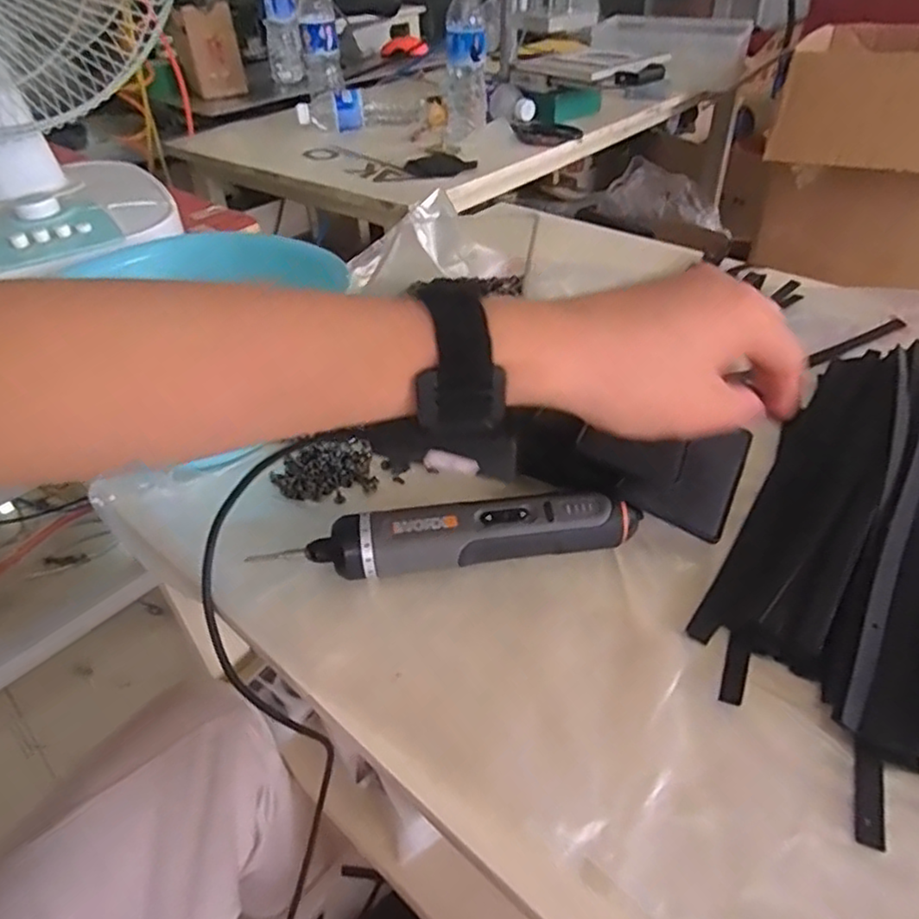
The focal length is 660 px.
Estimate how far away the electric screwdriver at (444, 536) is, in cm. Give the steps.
Edges: (247, 559), (640, 516)
True size across the line of sight ≈ 22.5 cm
Size in the image = √((640 - 247)² + (559 - 516)²) = 395 px
Depth = focal length × true size / size in the image = 660 × 22.5 / 395 = 37.6 cm
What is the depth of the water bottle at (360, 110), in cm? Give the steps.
Edges: (296, 115), (425, 101)
True size across the line of sight ≈ 23.0 cm
Size in the image = √((425 - 296)² + (115 - 101)²) = 130 px
Depth = focal length × true size / size in the image = 660 × 23.0 / 130 = 116.8 cm
